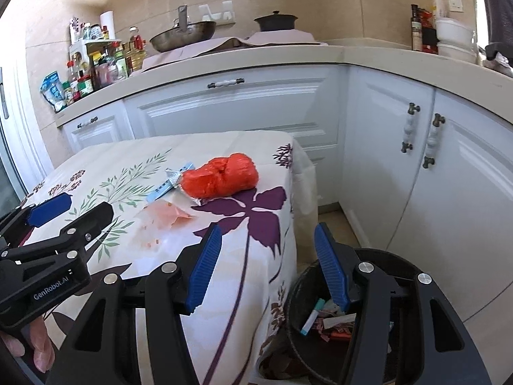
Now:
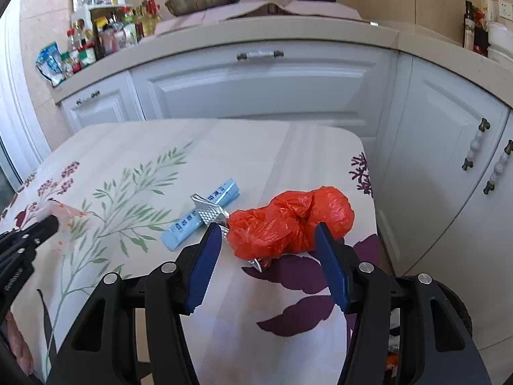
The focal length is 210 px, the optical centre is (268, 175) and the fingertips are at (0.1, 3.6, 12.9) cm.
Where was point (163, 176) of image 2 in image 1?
[150, 170]
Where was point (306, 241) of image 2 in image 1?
[225, 183]
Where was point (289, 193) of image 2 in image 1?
[215, 158]
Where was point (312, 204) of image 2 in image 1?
[227, 161]
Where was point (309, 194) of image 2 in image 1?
[226, 157]
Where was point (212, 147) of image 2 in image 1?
[184, 150]
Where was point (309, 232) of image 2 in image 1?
[226, 178]
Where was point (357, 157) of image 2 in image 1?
[283, 146]
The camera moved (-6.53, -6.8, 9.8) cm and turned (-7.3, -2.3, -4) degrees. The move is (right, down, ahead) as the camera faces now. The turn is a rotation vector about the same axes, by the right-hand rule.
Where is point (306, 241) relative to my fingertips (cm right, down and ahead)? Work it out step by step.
In image 1: (225, 183)
Lens distortion: small
With the camera's turn undone = (225, 183) rotated by (7.3, 2.3, 4) degrees = (234, 154)
Shift in y = 154 - 241 = -87 px
Pixels from centre = 154 - 175 = -21 px
Depth = (focal length * move down - pixels from centre * move ahead) / shift = (210 * (-6.8) - (-21) * 9.8) / (-87) = (-1428 - (-205.8)) / (-87) = -1222.2 / (-87) = 14.0 cm
Right of the camera ~ 2.7 cm
Down from the camera ~ 4.6 cm
From the fingertips = (right, down, depth) - fingertips = (2.7, 4.6, 14.0) - (0.1, 3.6, 12.9) = (2.6, 1.0, 1.1) cm
Between the fingers? maybe
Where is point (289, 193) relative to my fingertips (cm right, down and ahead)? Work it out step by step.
In image 1: (215, 158)
Lens distortion: small
With the camera's turn undone = (215, 158) rotated by (7.3, 2.3, 4) degrees = (225, 128)
Shift in y = 128 - 193 = -65 px
Pixels from centre = 128 - 175 = -47 px
Depth = (focal length * move down - pixels from centre * move ahead) / shift = (210 * (-6.8) - (-47) * 9.8) / (-65) = (-1428 - (-460.6)) / (-65) = -967.4 / (-65) = 14.9 cm
Right of the camera = (x - centre x) * depth / focal length = (289 - 268) * 14.9 / 210 = 1.5 cm
Down from the camera = (y - centre y) * depth / focal length = (193 - 175) * 14.9 / 210 = 1.3 cm
From the fingertips = (right, down, depth) - fingertips = (1.5, 1.3, 14.9) - (0.1, 3.6, 12.9) = (1.4, -2.3, 2.0) cm
Between the fingers? no
